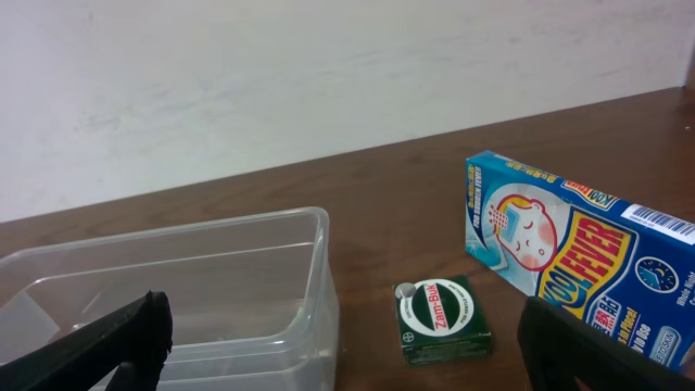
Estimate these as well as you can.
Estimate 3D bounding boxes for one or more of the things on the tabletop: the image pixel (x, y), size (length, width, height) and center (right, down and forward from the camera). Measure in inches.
green box: [440, 320], [2.4, 2.3, 1.1], [2.8, 3.9, 10.9] in

